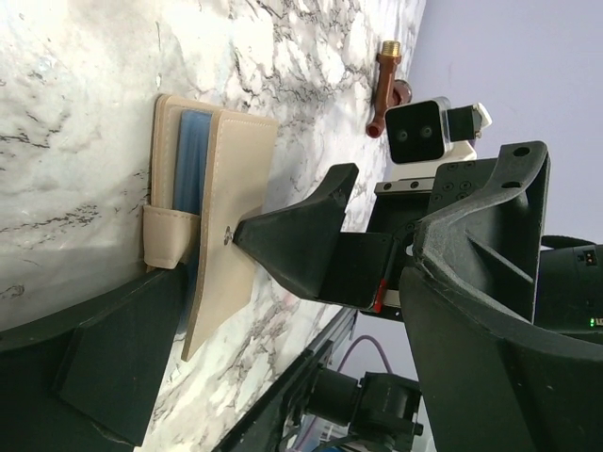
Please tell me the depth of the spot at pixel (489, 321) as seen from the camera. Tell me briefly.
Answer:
Depth: 3.4in.
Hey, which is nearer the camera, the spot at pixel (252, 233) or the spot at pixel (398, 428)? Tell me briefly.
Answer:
Going with the spot at pixel (252, 233).
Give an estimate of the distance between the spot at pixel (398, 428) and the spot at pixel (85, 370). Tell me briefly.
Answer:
Roughly 16.3in in a straight line.
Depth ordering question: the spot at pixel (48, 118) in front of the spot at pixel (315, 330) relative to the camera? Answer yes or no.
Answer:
yes
